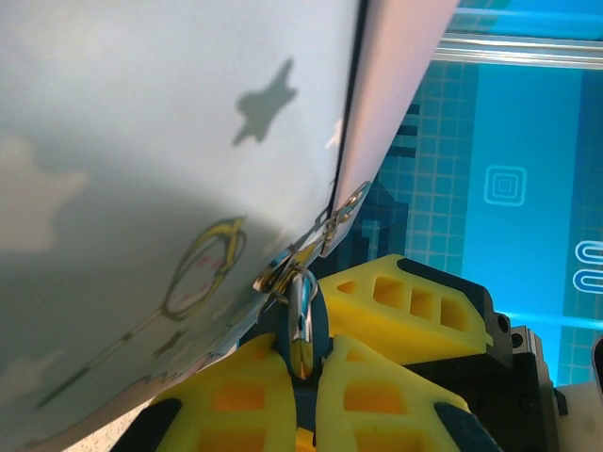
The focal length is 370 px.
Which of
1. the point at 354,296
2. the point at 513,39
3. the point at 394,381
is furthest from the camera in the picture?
the point at 513,39

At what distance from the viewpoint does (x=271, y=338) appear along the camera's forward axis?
0.276ft

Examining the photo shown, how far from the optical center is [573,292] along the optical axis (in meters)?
0.673

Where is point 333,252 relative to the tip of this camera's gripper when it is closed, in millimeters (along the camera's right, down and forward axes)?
(60, 19, 623)

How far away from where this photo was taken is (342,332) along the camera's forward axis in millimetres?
124

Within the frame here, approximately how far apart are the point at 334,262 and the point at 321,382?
2.142 ft

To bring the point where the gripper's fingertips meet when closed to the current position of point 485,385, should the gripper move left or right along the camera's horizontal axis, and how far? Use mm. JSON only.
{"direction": "right", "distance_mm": 65}

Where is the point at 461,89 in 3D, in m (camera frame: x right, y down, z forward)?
(0.311, -0.264, 0.708)

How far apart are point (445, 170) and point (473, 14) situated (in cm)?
27.1

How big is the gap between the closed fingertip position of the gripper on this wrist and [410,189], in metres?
0.660

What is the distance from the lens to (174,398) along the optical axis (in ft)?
0.206

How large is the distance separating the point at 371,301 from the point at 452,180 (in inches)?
25.95

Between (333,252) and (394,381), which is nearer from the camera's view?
(394,381)

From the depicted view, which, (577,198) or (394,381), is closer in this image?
(394,381)

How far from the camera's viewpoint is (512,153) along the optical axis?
696 mm

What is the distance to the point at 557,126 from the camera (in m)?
0.690

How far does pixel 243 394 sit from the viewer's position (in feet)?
0.222

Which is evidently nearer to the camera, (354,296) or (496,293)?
(354,296)

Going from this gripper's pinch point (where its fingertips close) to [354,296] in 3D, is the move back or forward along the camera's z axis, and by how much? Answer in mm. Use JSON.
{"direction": "forward", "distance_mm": 20}

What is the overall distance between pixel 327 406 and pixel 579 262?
2.633 feet

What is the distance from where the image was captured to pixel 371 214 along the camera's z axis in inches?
28.14

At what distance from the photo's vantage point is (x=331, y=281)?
0.115 meters

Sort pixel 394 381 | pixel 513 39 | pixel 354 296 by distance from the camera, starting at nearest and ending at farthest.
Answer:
1. pixel 394 381
2. pixel 354 296
3. pixel 513 39

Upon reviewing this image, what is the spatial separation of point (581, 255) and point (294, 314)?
79.6cm

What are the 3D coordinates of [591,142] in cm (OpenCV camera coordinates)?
(54.6, -15.6, 68.3)

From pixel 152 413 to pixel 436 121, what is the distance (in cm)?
75.0

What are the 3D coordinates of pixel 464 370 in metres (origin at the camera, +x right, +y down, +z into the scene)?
(0.058, 0.051, 0.129)
